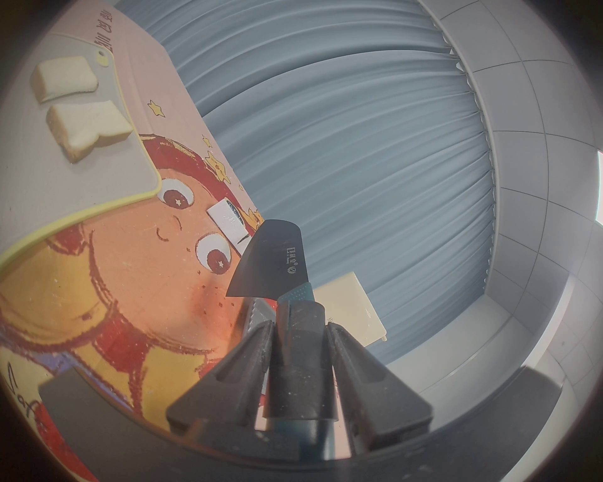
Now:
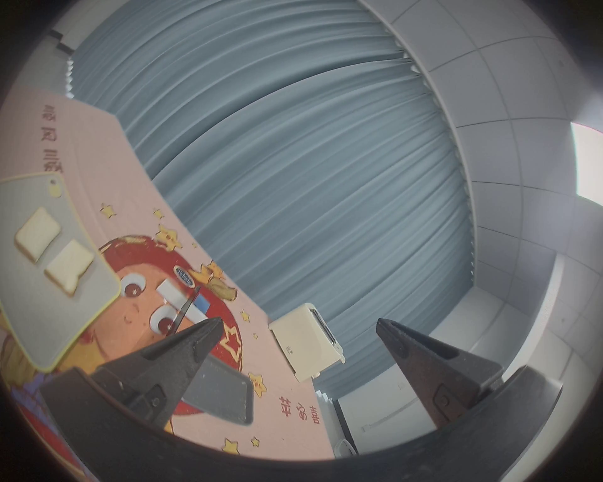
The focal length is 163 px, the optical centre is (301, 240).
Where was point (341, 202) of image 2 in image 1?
[378, 182]
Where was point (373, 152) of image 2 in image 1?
[414, 139]
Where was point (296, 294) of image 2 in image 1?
[318, 271]
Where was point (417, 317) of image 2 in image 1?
[427, 315]
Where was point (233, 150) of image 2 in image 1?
[276, 111]
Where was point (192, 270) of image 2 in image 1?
[241, 210]
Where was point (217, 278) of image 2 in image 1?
hidden
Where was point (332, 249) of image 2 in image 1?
[362, 229]
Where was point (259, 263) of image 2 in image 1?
hidden
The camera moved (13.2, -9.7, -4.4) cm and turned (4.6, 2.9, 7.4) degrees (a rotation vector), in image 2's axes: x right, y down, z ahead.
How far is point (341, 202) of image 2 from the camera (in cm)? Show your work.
Match in image 1: (378, 182)
Lens distortion: too large to triangulate
Estimated depth ≈ 103.5 cm
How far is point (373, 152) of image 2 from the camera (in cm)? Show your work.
Match in image 1: (414, 139)
Lens distortion: too large to triangulate
Estimated depth ≈ 98.7 cm
